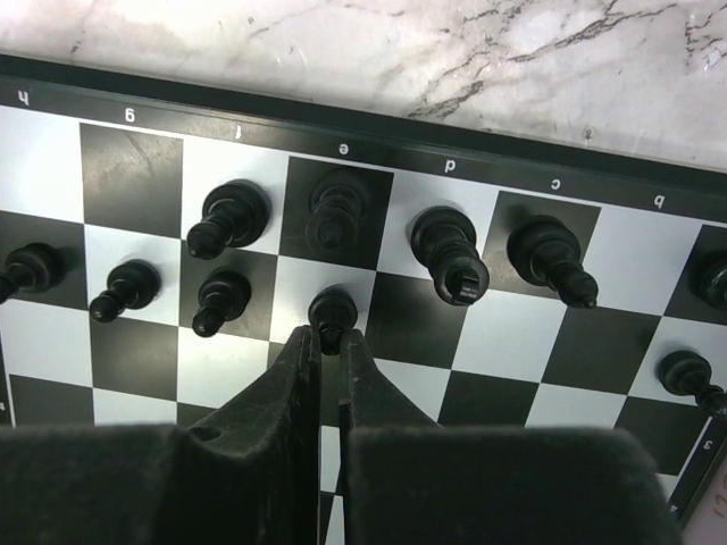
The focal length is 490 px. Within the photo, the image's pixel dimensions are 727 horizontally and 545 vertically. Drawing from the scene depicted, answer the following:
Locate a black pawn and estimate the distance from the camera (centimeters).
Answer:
[333,307], 15.7 centimeters

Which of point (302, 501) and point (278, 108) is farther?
point (278, 108)

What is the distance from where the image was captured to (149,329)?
0.168m

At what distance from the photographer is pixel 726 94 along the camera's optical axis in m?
0.153

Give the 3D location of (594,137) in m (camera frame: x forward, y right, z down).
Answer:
(0.158, 0.074, -0.043)

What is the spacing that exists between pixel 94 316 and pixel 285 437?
0.095 metres

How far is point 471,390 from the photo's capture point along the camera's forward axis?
0.174 metres

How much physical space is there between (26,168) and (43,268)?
0.032 m

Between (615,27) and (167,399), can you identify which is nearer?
(615,27)

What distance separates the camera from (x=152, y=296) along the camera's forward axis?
16.1 centimetres

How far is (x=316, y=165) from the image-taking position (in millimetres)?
147

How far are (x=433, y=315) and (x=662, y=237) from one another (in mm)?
74

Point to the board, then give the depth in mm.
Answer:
(207, 114), 142 mm

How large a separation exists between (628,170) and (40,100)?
17.4 centimetres

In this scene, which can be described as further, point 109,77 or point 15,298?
point 15,298

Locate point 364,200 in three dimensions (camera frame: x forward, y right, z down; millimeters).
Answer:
(143, 0, -21)

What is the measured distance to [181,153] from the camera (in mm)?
146

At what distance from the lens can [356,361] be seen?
4.40 inches

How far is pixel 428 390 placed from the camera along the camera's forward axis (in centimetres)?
17.5
